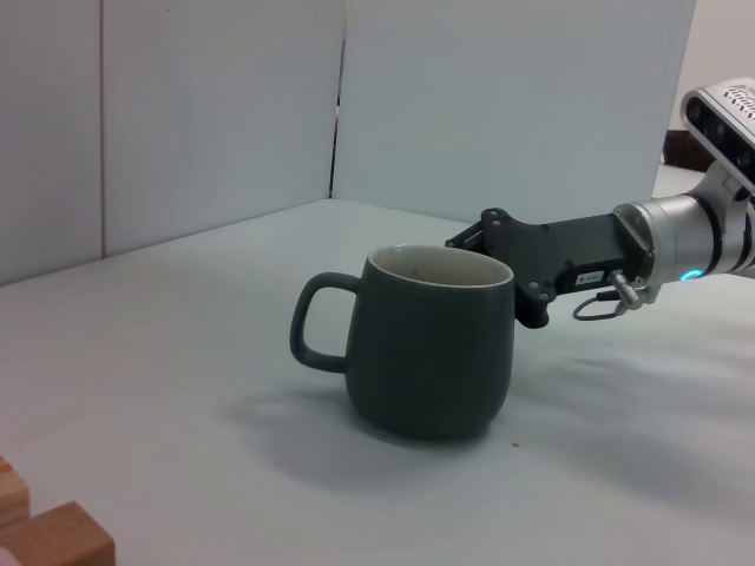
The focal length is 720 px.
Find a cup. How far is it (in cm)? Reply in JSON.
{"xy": [431, 355], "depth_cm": 36.0}
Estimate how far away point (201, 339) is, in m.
0.484
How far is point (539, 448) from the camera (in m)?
0.386
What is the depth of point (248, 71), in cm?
72.4
